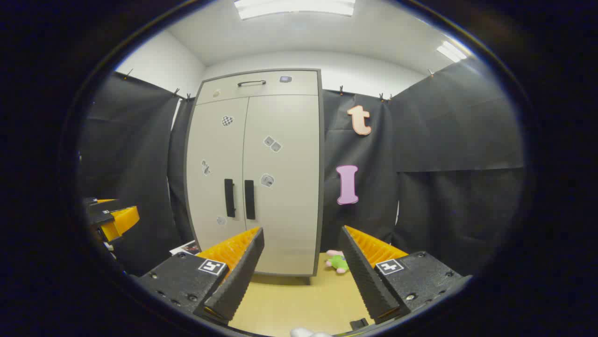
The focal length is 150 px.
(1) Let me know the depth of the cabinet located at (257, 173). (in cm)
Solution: Around 48.5 cm.
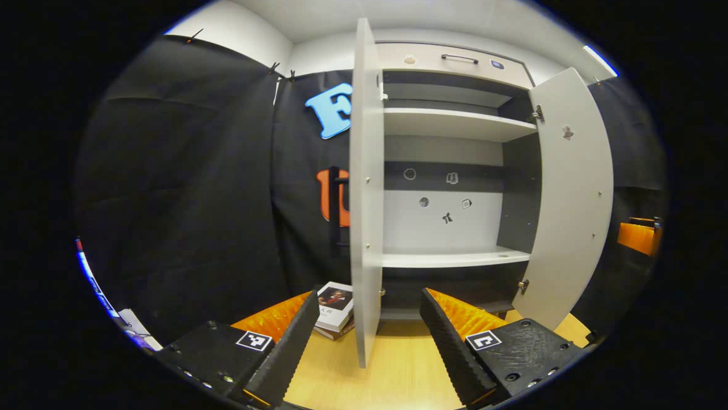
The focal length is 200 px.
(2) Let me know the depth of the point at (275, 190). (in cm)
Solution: Around 73.0 cm.
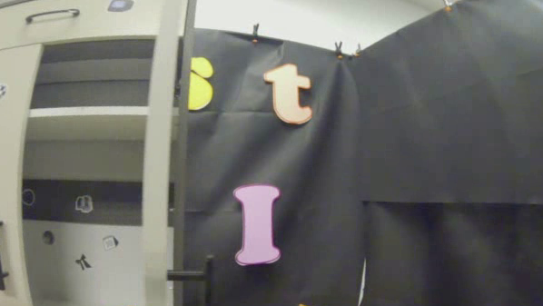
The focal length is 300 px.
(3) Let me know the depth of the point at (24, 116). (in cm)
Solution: Around 34.9 cm.
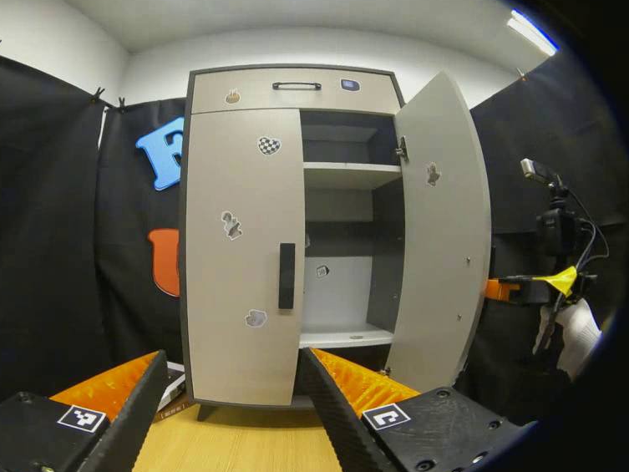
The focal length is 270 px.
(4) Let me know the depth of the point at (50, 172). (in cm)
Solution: Around 59.1 cm.
